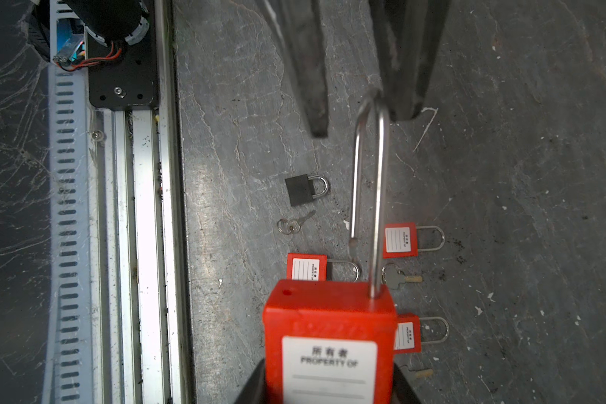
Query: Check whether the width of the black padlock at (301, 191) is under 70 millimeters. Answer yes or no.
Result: Yes
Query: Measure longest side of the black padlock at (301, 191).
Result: 53 millimeters
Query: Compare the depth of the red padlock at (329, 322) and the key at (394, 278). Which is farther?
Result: The key
